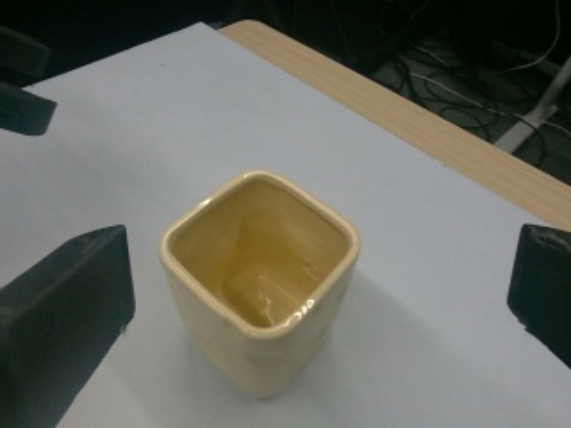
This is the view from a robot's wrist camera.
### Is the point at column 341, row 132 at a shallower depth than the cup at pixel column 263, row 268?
no

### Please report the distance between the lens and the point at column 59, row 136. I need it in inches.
15.5 in

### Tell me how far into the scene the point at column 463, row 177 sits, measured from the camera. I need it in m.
0.385 m

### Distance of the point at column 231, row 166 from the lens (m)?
0.380 m

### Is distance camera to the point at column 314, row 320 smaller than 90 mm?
no

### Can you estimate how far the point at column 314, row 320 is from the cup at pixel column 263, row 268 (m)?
0.097 m

